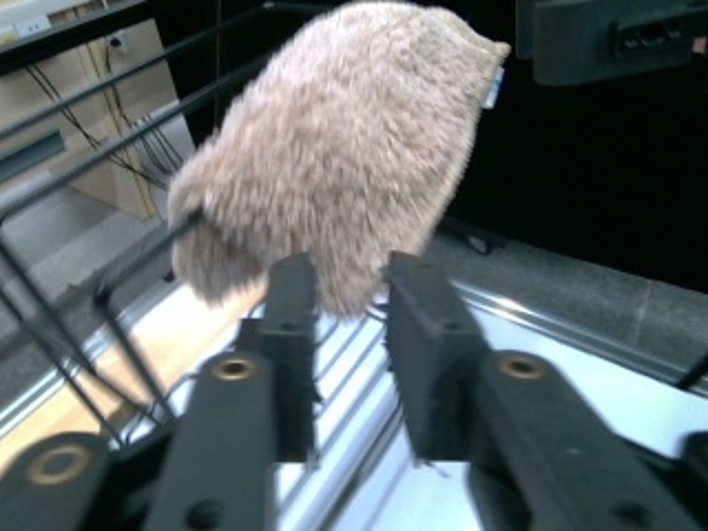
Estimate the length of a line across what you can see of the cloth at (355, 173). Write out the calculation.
Actual span: about 6.8 cm
Edges: (247, 86), (430, 234)
Apparent span = sqrt((430 - 247)^2 + (234 - 86)^2) = 235 px
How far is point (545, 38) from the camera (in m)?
0.150
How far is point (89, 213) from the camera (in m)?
1.689
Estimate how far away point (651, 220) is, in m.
1.052
